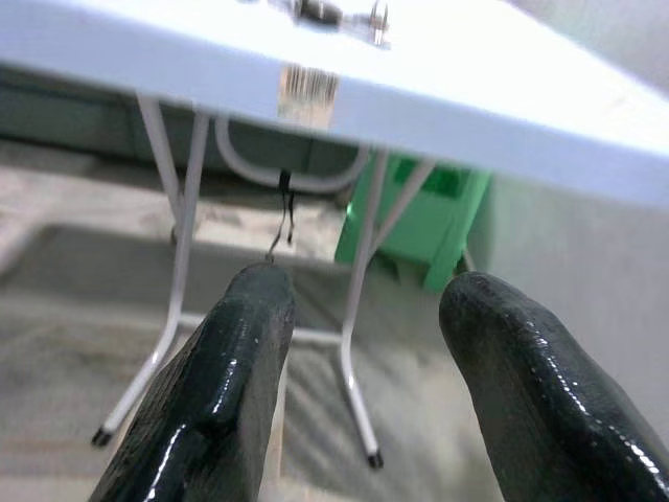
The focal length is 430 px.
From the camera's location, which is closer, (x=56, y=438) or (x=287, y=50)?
(x=287, y=50)

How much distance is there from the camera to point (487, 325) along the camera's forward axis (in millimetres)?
81

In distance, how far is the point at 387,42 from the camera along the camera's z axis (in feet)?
1.072

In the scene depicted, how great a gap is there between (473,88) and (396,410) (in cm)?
78.9

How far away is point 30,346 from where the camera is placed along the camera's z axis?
2.808ft

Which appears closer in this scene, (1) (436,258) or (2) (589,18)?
(2) (589,18)

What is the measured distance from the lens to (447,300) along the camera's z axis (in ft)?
0.332

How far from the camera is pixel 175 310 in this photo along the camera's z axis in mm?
803

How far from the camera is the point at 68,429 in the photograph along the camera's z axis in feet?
2.564

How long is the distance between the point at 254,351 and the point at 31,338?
102.6 cm

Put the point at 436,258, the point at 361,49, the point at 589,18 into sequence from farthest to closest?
the point at 436,258
the point at 589,18
the point at 361,49

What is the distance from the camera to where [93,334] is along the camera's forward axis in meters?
0.897

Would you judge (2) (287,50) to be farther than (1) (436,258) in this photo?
No

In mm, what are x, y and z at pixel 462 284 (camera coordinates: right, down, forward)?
(27, 8, 95)

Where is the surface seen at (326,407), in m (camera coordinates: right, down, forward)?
(-0.029, 0.330, 0.898)

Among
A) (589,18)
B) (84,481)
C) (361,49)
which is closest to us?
(361,49)

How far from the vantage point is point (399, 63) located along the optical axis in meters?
0.294

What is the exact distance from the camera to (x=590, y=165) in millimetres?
276

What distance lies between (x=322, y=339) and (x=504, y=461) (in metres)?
0.816

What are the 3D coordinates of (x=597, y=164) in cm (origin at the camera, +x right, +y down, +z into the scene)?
(16.7, -5.6, 27.5)

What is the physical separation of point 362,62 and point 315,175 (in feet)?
1.788

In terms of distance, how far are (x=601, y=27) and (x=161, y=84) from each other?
97.6cm

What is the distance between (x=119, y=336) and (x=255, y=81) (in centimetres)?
83.6
